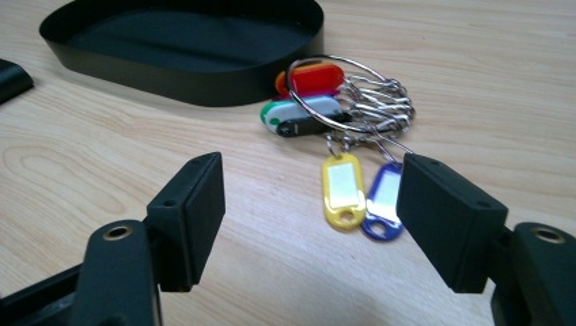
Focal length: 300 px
The yellow tag is roughly 20 millimetres across.
From the lens, the yellow tag is about 153 millimetres away.
